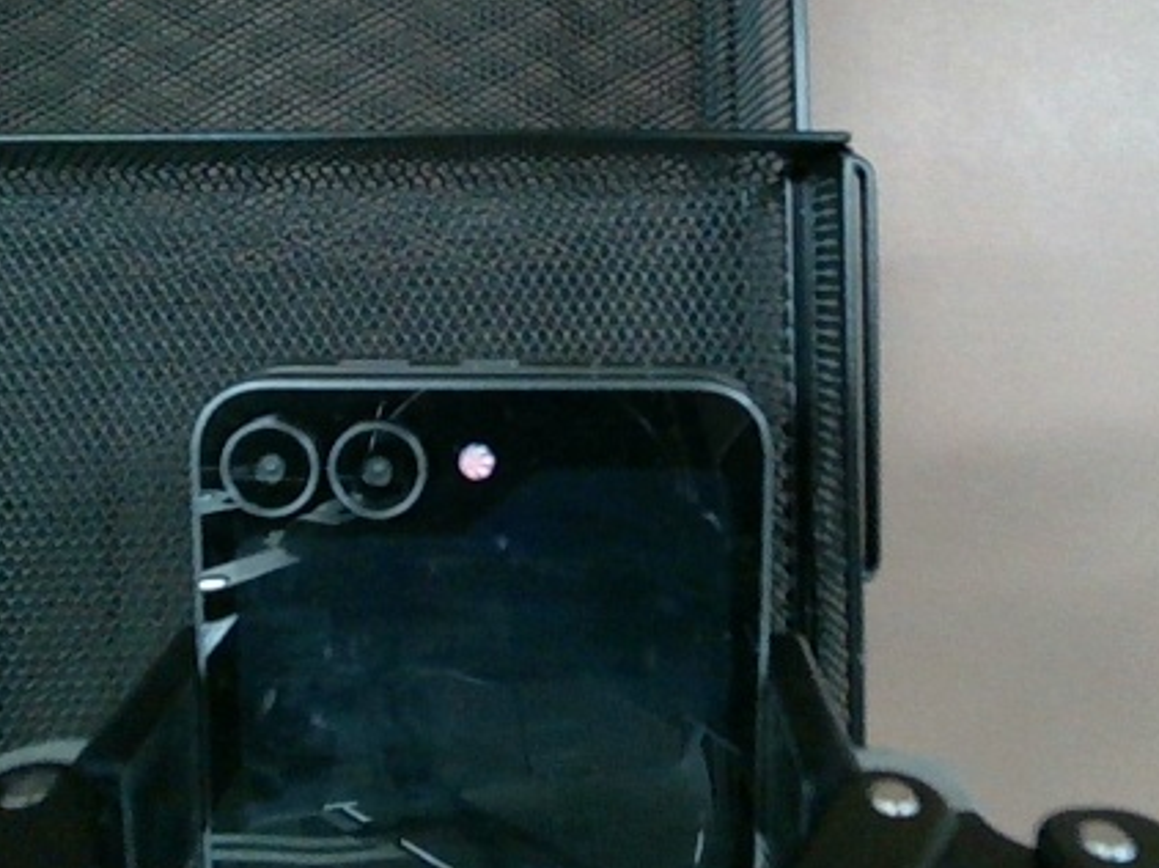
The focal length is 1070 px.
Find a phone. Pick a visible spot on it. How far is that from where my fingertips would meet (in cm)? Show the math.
Where the fingertips would meet: pixel (499, 674), depth ≈ 16.4 cm
Phone: pixel (482, 586), depth ≈ 14.3 cm
Forward = object depth - fingertip depth = 14.3 - 16.4 = -2.1 cm
Right of the fingertips ≈ -0.1 cm
Down from the fingertips ≈ -1.9 cm
Total distance = √(forward² + right² + down²) = √((-2.1)² + (-0.1)² + (-1.9)²) = 2.8 cm
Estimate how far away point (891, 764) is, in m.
0.114
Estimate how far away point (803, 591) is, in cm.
22.6
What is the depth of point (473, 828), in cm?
14.2
